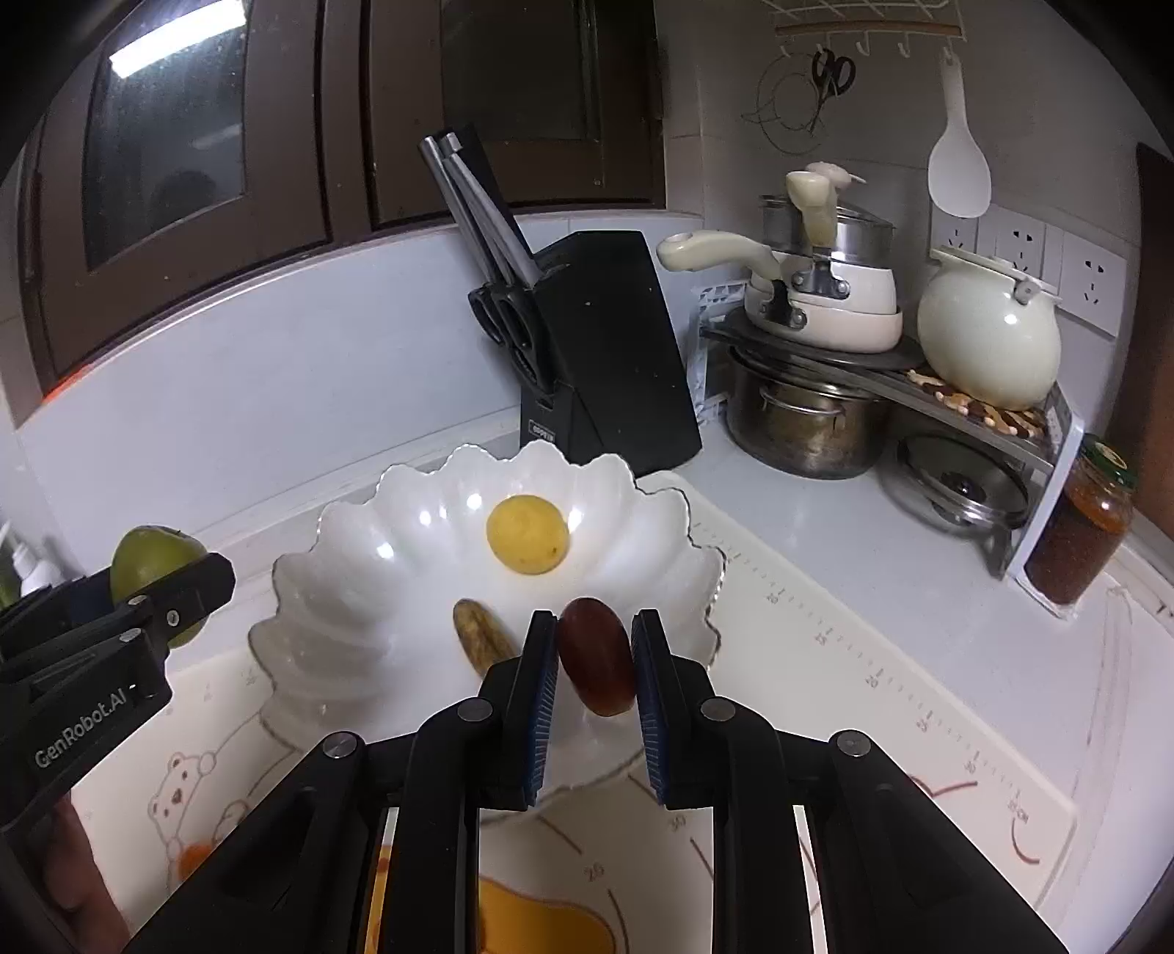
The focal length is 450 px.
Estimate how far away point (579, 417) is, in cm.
35.0
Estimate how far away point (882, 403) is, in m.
0.38
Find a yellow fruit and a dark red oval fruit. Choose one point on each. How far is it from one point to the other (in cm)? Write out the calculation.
Yellow fruit: at (527, 531), depth ≈ 30.2 cm
Dark red oval fruit: at (593, 637), depth ≈ 11.6 cm
Gap across the image ≈ 4.7 cm
Depth gap = 30.2 − 11.6 = 18.6 cm
Total distance = √(gap across the image² + depth gap²) = √(4.7² + 18.6²) = 19.2 cm
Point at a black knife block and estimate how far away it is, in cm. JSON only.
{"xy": [621, 398], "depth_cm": 36.4}
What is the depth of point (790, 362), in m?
0.38
